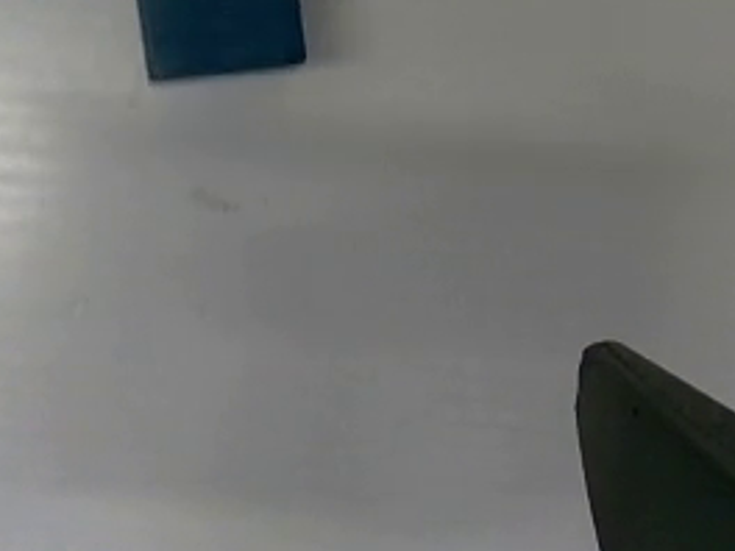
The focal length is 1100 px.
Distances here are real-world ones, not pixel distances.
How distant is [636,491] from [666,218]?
13.3 centimetres

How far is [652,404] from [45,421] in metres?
0.155

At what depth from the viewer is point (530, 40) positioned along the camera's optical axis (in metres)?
0.236

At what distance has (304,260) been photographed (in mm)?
238

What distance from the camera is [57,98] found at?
225mm

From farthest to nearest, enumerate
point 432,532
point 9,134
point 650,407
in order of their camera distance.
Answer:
point 432,532 > point 9,134 > point 650,407

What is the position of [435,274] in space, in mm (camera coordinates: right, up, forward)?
(15, 1, 242)

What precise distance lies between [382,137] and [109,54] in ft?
0.198

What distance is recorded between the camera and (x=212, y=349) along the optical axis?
0.238m

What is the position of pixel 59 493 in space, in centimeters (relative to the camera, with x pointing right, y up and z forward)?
(-6.8, -4.8, 23.9)

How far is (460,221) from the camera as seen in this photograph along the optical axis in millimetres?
241

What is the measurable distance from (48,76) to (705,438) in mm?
163

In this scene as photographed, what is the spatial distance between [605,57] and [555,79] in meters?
0.012

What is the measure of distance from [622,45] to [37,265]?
135 millimetres

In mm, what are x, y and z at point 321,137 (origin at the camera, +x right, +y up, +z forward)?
(-10, 30, 234)

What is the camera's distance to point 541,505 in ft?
0.836

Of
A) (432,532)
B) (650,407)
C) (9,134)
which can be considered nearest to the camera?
(650,407)

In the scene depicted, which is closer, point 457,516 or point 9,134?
point 9,134

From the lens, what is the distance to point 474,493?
25.2 centimetres

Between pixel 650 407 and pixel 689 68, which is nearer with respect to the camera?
pixel 650 407

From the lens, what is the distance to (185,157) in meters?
0.230

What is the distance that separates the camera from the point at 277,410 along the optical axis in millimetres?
242
